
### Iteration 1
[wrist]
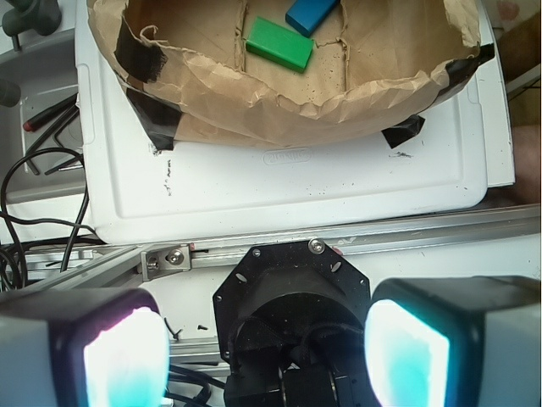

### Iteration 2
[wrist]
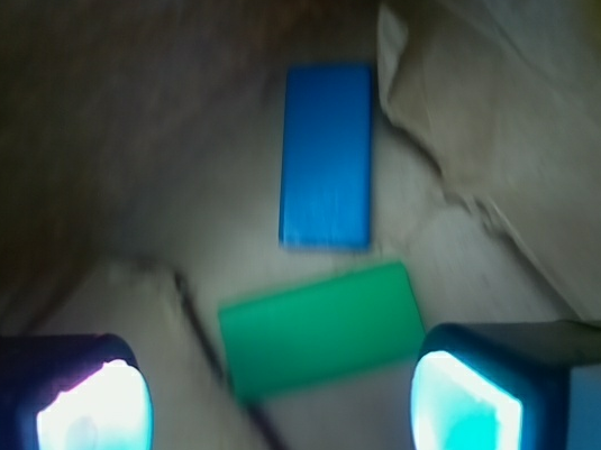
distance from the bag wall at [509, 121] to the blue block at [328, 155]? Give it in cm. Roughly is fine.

6 centimeters.

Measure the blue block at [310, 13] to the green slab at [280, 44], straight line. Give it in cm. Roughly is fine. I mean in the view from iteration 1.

4 centimeters.

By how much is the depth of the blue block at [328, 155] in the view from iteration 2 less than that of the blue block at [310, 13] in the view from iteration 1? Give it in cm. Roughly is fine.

14 centimeters.

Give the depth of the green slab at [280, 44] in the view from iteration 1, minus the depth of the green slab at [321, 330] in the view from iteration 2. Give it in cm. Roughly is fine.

15 centimeters.

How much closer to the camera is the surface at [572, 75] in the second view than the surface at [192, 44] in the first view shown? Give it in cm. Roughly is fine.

15 centimeters.

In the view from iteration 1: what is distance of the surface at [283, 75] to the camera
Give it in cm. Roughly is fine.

28 centimeters.

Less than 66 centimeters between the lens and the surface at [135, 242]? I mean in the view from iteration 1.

Yes.

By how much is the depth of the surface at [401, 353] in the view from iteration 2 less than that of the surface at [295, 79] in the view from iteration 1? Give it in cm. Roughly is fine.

17 centimeters.

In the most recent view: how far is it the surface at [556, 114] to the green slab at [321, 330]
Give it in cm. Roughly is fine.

11 centimeters.

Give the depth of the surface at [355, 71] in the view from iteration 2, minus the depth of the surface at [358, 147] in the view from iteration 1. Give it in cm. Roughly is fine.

-16 centimeters.

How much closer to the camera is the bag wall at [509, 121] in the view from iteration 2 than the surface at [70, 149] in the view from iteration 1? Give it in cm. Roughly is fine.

18 centimeters.

